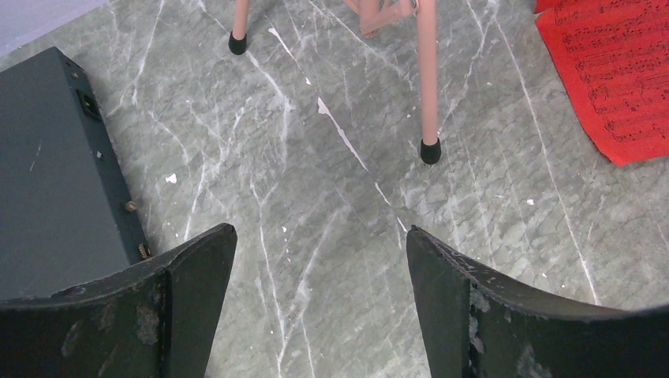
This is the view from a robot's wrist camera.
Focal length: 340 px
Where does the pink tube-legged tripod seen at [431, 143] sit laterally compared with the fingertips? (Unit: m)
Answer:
right by 0.096
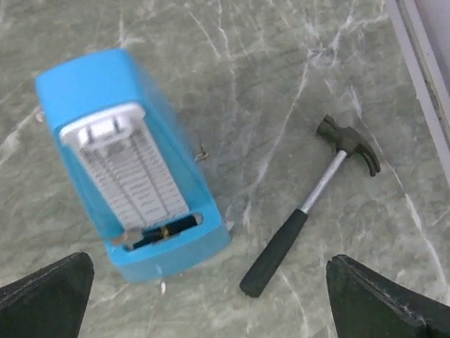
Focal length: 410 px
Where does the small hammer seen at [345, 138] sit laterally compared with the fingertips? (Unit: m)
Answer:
right by 0.109
